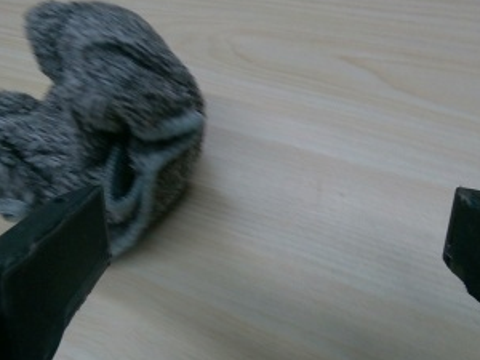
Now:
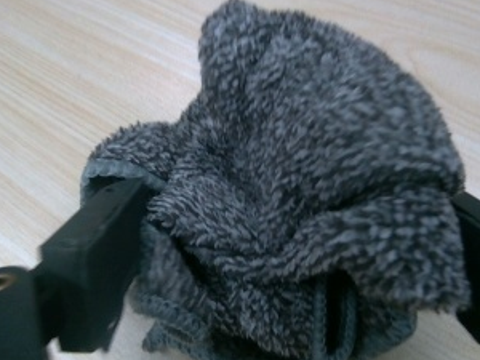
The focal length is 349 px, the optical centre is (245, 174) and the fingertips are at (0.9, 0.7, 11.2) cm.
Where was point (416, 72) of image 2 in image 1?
[233, 50]
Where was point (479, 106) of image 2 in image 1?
[276, 63]
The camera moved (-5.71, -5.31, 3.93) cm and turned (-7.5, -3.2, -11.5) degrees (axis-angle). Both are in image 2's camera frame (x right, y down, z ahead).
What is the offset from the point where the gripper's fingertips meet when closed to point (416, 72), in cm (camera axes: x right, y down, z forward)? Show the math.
In image 1: (233, 50)
Lens distortion: small
Without the rotation = (233, 50) rotated by (7.5, 3.2, 11.5) degrees = (283, -2)
Parallax in x = 283 - 416 = -133 px
Pixels from centre = 283 - 245 = 38 px
Depth = (focal length * move right - pixels from centre * move ahead) / parallax = (349 * (-5.71) - 38 * 3.93) / (-133) = (-1992.79 - 149.34) / (-133) = -2142.13 / (-133) = 16.1 cm
Right of the camera = (x - centre x) * depth / focal length = (416 - 245) * 16.1 / 349 = 7.9 cm
Down from the camera = (y - centre y) * depth / focal length = (72 - 174) * 16.1 / 349 = -4.7 cm
From the fingertips = (right, down, depth) - fingertips = (7.9, -4.7, 16.1) - (0.9, 0.7, 11.2) = (7.0, -5.4, 4.9) cm
Would closing now pinch that exact spot? no
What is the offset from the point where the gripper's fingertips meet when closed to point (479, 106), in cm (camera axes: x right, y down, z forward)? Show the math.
In image 1: (276, 63)
Lens distortion: small
Without the rotation = (276, 63) rotated by (7.5, 3.2, 11.5) degrees = (325, 20)
Parallax in x = 325 - 479 = -154 px
Pixels from centre = 325 - 245 = 80 px
Depth = (focal length * move right - pixels from centre * move ahead) / parallax = (349 * (-5.71) - 80 * 3.93) / (-154) = (-1992.79 - 314.4) / (-154) = -2307.19 / (-154) = 15.0 cm
Right of the camera = (x - centre x) * depth / focal length = (479 - 245) * 15.0 / 349 = 10.1 cm
Down from the camera = (y - centre y) * depth / focal length = (106 - 174) * 15.0 / 349 = -2.9 cm
From the fingertips = (right, down, depth) - fingertips = (10.1, -2.9, 15.0) - (0.9, 0.7, 11.2) = (9.2, -3.6, 3.8) cm
Would closing now pinch that exact spot? no
